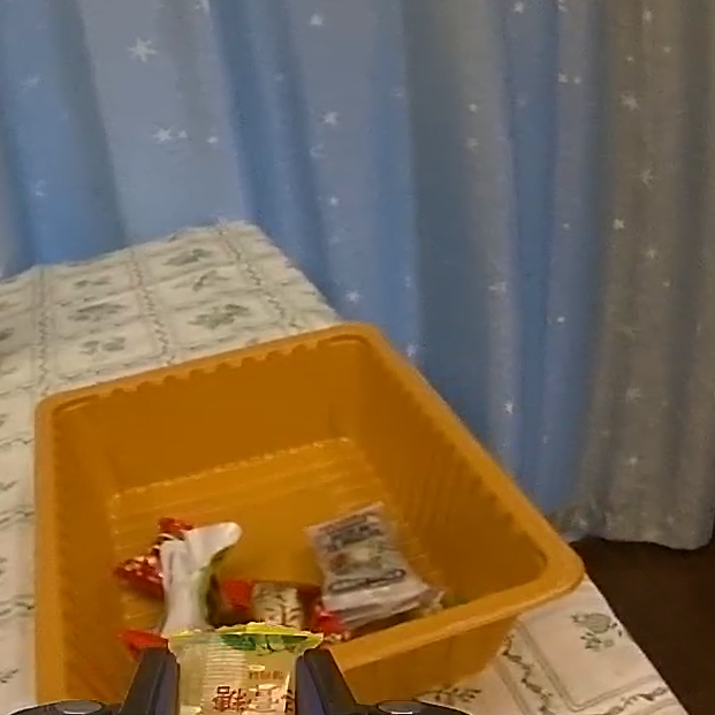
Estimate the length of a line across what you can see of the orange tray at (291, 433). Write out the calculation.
Actual size ≈ 23.6 cm
Edge pixels: (36, 512), (538, 512)
Apparent size = 538 − 36 = 502 px
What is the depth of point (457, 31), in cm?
89.7
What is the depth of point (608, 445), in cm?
138.6
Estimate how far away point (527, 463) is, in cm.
129.2
